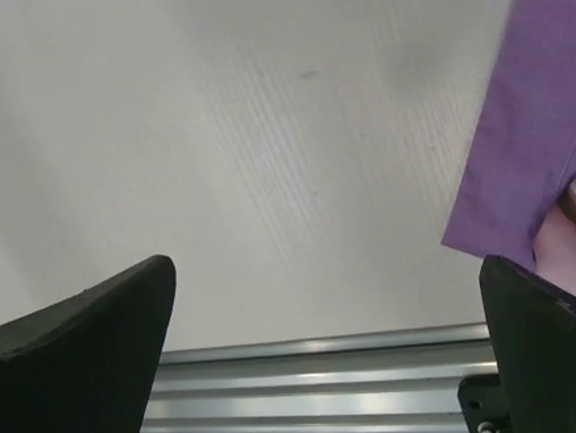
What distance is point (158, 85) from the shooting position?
32.0cm

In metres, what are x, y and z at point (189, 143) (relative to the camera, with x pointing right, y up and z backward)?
(-0.061, 0.046, -0.329)

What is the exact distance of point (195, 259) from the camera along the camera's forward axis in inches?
14.63

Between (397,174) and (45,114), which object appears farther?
(45,114)

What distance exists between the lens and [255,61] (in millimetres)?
288

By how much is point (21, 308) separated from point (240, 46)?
33.3 cm

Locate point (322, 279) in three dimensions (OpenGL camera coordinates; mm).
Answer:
(23, -40, -335)

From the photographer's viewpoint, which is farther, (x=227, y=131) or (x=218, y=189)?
(x=218, y=189)

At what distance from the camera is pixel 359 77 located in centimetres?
26.8

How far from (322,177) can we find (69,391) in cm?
22.3

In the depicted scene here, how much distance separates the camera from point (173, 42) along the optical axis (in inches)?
11.93

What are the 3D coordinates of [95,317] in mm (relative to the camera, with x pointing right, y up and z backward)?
(-37, -19, -105)

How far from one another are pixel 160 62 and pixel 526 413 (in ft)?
0.90

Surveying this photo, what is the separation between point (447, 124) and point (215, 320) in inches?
8.83

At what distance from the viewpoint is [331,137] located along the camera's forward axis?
0.29m

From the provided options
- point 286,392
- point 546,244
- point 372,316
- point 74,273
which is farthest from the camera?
point 74,273

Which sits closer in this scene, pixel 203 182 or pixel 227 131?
pixel 227 131

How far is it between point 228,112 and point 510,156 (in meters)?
0.16

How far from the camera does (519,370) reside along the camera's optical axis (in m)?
0.12

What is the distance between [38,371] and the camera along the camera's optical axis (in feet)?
0.28

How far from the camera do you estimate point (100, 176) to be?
14.62 inches

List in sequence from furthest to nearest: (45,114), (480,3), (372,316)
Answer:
(45,114) → (372,316) → (480,3)

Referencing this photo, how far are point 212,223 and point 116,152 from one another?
3.17 inches
